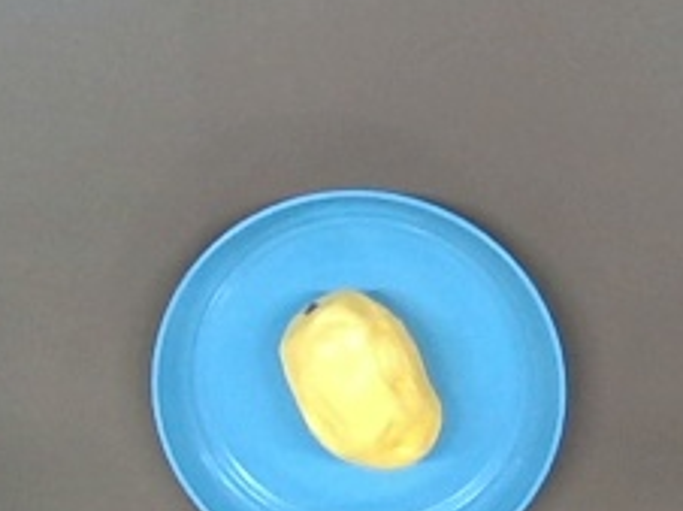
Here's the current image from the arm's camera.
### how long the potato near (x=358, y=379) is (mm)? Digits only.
87

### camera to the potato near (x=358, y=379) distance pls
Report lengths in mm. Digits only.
526

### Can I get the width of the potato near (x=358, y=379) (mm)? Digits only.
59

